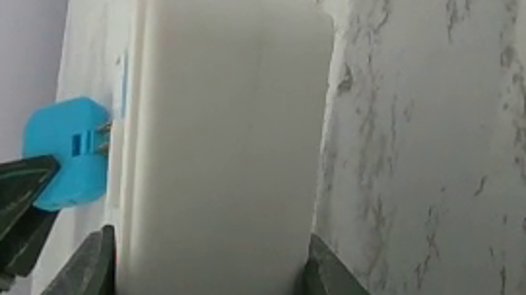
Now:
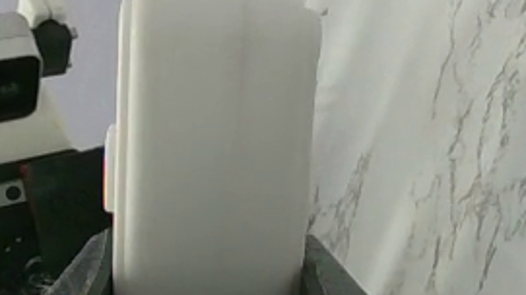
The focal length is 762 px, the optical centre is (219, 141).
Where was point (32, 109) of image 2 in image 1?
moved
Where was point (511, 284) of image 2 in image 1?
hidden
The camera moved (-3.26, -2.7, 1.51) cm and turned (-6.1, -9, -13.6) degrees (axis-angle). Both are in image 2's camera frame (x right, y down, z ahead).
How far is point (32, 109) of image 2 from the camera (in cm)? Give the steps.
Match in image 1: it moved, so can't triangulate
Estimated depth ≈ 30.3 cm
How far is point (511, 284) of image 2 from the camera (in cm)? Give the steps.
Match in image 1: hidden, so can't triangulate
Estimated depth ≈ 20.2 cm
